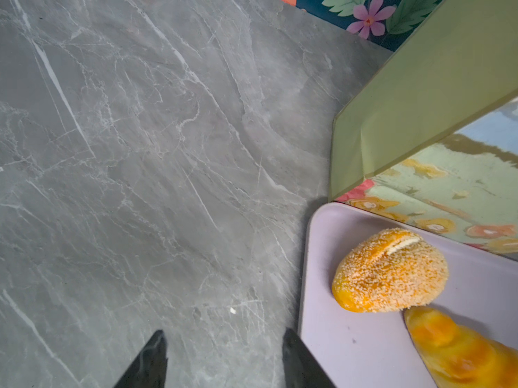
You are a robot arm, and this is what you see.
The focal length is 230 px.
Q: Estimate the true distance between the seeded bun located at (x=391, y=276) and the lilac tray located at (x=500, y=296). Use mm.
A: 200 mm
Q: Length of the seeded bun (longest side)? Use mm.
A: 94 mm
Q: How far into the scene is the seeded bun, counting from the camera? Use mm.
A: 185 mm
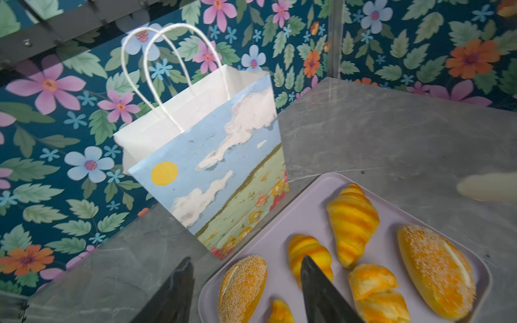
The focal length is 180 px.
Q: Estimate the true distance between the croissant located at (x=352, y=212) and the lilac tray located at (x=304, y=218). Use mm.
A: 96 mm
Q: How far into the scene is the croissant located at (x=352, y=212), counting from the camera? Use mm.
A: 310 mm
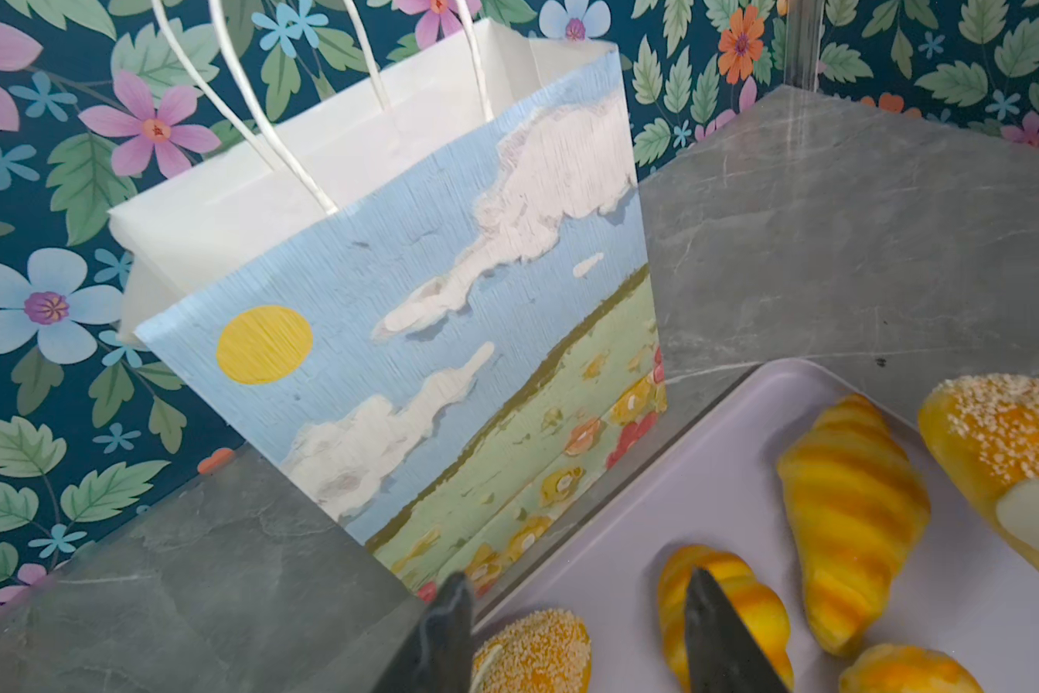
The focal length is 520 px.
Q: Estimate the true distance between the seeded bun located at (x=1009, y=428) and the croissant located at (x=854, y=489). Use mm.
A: 121 mm
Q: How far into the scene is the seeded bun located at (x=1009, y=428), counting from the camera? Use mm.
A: 189 mm
